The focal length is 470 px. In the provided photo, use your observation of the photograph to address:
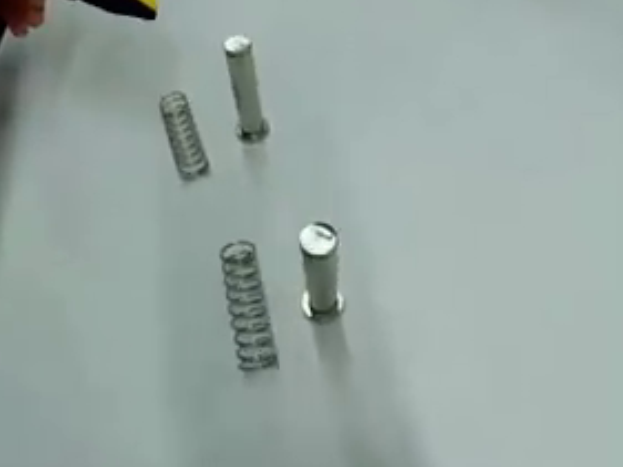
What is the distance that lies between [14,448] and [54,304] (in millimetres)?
71

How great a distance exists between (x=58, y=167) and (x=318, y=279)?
0.582 feet

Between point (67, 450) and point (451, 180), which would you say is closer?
point (67, 450)

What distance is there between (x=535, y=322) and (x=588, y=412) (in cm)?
4.7

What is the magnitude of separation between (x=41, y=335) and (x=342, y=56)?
223 millimetres

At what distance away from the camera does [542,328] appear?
18.4 cm

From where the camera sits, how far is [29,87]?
0.280 meters

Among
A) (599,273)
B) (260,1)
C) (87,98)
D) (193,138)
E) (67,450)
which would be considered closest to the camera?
(67,450)

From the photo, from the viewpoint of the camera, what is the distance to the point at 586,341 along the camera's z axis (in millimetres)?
180

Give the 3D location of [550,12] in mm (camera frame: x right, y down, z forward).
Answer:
(179, -182, 305)

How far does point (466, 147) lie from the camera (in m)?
0.234

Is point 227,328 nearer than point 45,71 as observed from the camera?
Yes

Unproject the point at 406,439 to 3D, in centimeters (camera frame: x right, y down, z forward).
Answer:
(3.6, 7.8, 16.5)

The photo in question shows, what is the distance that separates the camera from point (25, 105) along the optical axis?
0.889 feet

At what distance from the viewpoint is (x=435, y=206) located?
216 mm

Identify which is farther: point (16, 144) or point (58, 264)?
point (16, 144)

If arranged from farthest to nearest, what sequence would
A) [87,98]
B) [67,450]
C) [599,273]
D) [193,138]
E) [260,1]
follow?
1. [260,1]
2. [87,98]
3. [193,138]
4. [599,273]
5. [67,450]

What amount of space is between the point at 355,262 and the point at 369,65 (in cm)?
13.0

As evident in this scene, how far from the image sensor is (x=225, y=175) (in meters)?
0.228

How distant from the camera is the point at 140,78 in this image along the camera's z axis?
0.884 ft

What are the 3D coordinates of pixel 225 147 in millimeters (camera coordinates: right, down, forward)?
(-44, -45, 237)

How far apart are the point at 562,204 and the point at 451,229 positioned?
0.213 feet

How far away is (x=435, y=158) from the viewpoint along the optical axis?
0.230 meters
